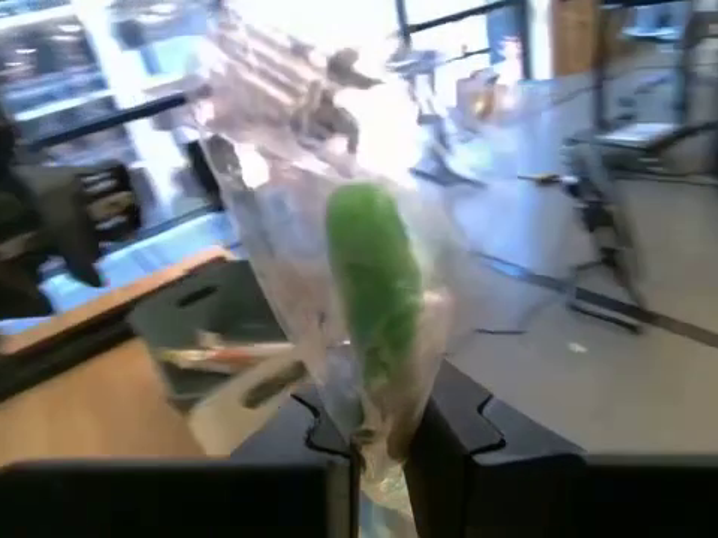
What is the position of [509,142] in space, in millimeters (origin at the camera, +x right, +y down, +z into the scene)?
(1109, -939, 3637)

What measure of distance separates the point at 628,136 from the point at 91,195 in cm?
310.7

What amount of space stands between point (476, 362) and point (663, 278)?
81.6cm

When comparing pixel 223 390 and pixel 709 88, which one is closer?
pixel 223 390

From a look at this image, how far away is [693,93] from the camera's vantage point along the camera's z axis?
282.9 centimetres

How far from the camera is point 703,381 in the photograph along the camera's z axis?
55.59 inches

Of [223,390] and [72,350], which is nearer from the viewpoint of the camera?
[223,390]

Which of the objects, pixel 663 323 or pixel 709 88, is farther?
pixel 709 88

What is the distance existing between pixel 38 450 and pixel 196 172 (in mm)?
3301

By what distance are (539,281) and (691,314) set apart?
0.530m

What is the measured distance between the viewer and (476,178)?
3.173m

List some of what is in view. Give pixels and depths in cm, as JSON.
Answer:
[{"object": "wrapped green toothbrush", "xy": [370, 404], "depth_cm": 7.4}]

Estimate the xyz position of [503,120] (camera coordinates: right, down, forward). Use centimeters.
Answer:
(119.8, -124.4, 408.8)

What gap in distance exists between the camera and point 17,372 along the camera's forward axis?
0.546 m

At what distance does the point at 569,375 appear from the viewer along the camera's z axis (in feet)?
5.046

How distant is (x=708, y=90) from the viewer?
2912 mm

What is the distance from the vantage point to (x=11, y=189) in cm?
29.6

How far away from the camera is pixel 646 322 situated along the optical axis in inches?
65.66
